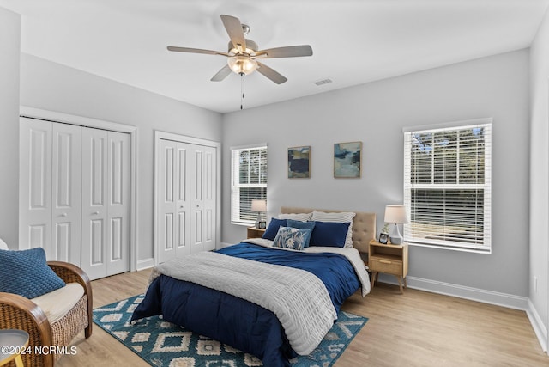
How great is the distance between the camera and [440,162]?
360 centimetres

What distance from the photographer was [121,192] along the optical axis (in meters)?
4.27

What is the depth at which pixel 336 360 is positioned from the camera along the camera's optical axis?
2.21 meters

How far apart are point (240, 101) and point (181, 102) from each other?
1070 millimetres

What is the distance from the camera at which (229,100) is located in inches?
196

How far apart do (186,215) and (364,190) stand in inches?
124

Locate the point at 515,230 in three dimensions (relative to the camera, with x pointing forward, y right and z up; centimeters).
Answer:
(316, 269, -52)

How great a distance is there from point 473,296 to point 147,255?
4590 mm

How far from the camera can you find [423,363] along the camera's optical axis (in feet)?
7.11

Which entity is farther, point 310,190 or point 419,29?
point 310,190

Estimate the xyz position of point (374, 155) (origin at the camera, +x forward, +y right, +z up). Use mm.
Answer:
(4094, 1440, 408)

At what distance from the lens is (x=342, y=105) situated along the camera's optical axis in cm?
439

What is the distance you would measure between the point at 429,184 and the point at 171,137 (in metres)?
4.06

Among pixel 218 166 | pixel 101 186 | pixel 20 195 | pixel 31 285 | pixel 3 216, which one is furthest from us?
pixel 218 166

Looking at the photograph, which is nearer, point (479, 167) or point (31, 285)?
point (31, 285)

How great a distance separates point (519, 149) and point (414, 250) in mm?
1638

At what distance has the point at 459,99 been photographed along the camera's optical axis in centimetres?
349

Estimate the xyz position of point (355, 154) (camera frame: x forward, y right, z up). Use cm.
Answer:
(425, 121, 44)

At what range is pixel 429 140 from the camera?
3.68 m

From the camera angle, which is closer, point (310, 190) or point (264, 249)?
point (264, 249)

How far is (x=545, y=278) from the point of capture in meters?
2.47

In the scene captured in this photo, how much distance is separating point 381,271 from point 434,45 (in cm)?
269

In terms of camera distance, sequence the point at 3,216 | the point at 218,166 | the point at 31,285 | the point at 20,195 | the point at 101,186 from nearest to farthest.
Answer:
the point at 31,285 → the point at 3,216 → the point at 20,195 → the point at 101,186 → the point at 218,166
